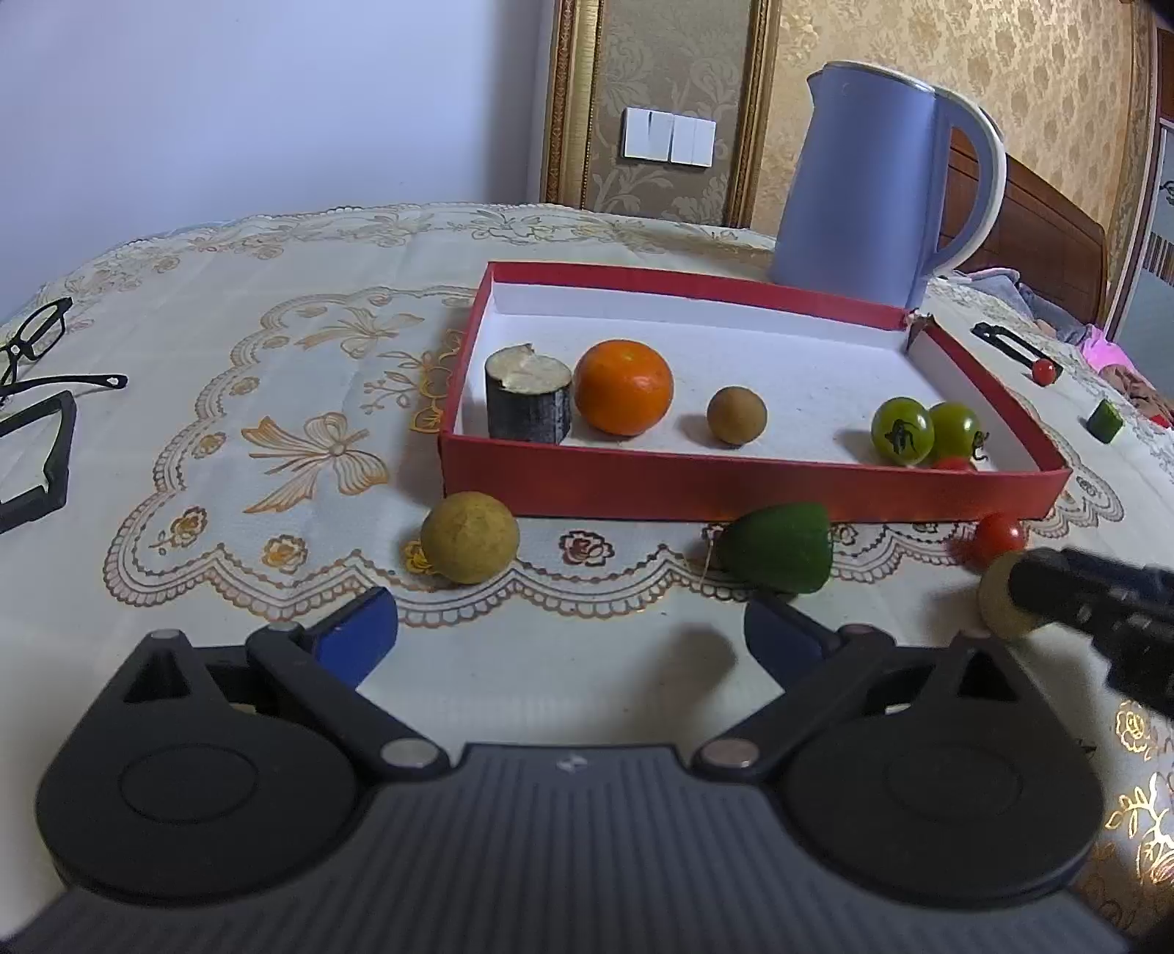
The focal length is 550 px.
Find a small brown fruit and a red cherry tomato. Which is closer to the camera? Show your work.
Small brown fruit: pixel (735, 412), depth ≈ 22.6 cm
Red cherry tomato: pixel (1000, 534), depth ≈ 17.9 cm
Depths: 17.9 < 22.6
Closer to the camera: red cherry tomato
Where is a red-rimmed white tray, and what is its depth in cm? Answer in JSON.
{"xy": [825, 359], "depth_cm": 32.6}
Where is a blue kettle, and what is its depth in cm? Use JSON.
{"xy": [862, 216], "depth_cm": 37.1}
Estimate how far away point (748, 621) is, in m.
0.134
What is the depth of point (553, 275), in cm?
32.0
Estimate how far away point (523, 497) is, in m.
0.187
